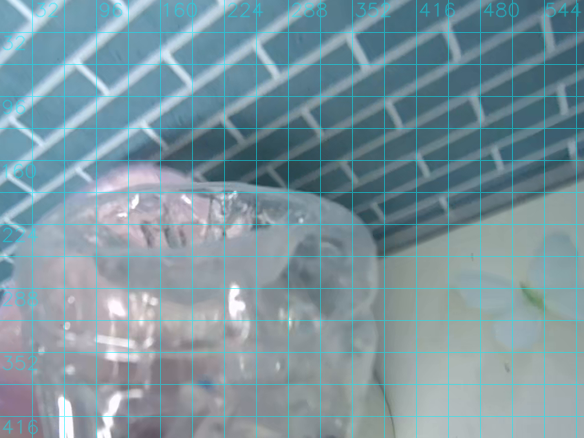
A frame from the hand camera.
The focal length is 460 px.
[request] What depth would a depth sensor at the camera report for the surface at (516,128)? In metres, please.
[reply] Roughly 0.512 m
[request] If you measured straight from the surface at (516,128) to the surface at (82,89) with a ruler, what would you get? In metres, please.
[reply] Roughly 0.417 m
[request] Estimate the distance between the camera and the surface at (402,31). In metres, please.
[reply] Roughly 0.400 m
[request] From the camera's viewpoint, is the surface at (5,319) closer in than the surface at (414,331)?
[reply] Yes
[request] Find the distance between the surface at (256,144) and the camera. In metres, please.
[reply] Roughly 0.465 m
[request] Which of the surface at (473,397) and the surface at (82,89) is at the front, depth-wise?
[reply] The surface at (82,89)
